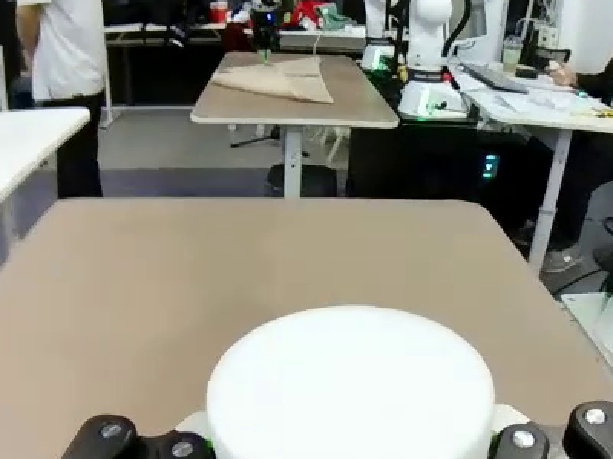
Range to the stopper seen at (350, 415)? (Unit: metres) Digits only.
0.092
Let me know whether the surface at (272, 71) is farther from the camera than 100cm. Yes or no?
yes
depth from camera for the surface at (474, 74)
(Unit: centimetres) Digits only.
205.5
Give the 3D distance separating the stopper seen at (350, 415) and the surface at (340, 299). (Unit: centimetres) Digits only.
43.9
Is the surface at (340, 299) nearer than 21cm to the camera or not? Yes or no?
no
